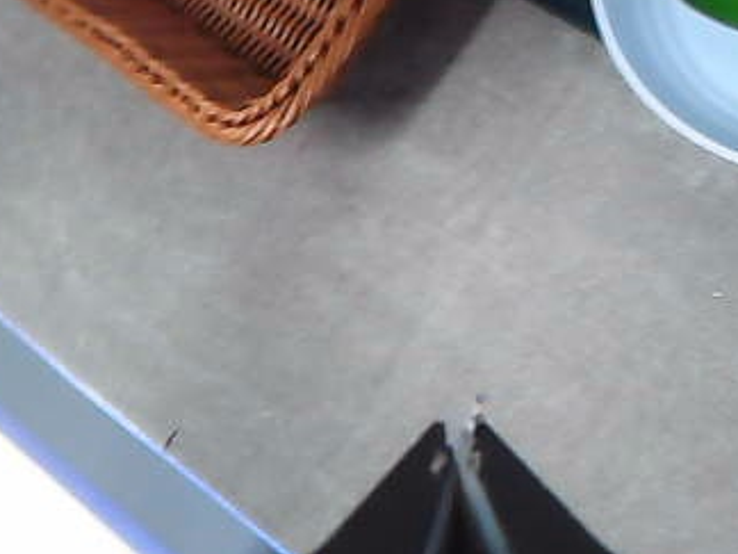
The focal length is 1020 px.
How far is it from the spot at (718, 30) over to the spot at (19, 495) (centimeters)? 36.7 cm
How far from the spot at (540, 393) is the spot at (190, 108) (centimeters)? 17.7 cm
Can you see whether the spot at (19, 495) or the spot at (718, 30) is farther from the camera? The spot at (19, 495)
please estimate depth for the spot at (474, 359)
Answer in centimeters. 40.9 cm
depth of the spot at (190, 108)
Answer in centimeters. 41.0 cm
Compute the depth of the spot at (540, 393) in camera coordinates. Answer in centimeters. 39.4 cm
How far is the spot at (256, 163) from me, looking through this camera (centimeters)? 47.2 cm
